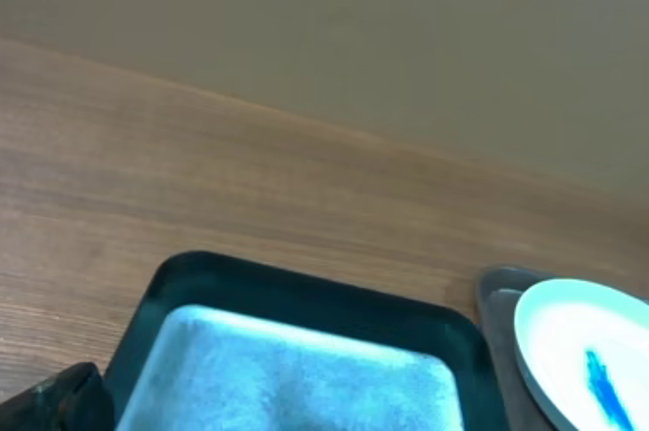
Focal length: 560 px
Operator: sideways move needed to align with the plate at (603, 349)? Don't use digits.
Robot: Sixteen centimetres right
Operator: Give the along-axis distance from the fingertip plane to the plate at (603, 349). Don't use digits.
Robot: Twenty-five centimetres
